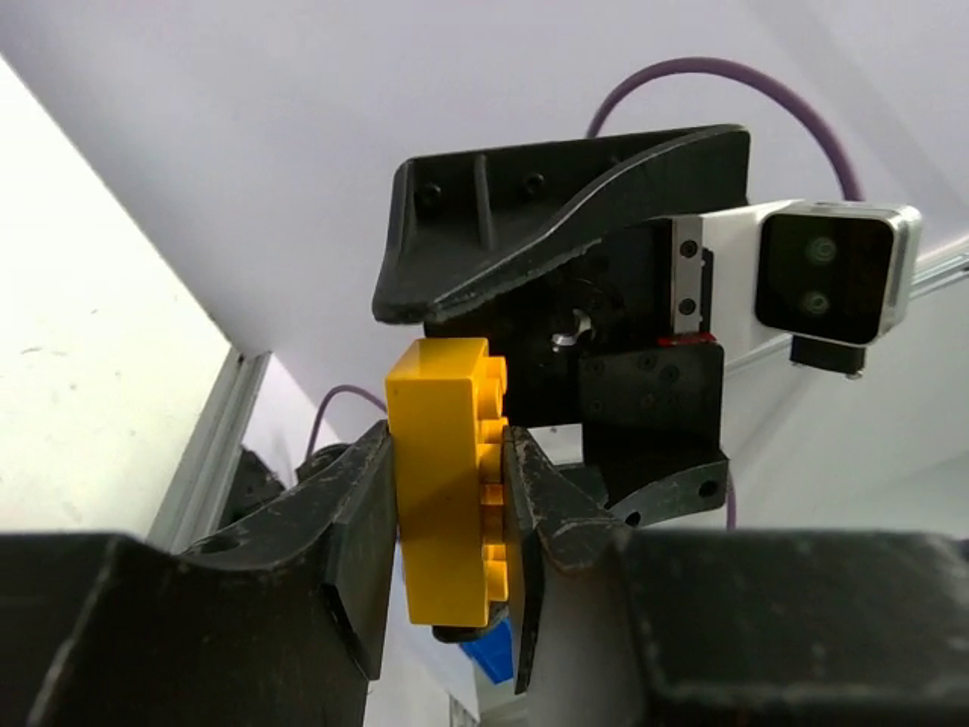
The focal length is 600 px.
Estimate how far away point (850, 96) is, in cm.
68.5
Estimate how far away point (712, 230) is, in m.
0.201
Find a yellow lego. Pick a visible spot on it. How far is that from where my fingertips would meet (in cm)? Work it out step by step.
Where the fingertips would meet: at (451, 436), depth: about 14.9 cm
Yellow lego: at (445, 385), depth: about 12.6 cm
Forward = object depth - fingertip depth = 12.6 - 14.9 = -2.3 cm
Right of the fingertips: about 0.0 cm
Down from the fingertips: about -1.3 cm
Distance = sqrt(forward^2 + right^2 + down^2) = sqrt((-2.3)^2 + 0.0^2 + (-1.3)^2) = 2.6 cm
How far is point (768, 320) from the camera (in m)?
0.213
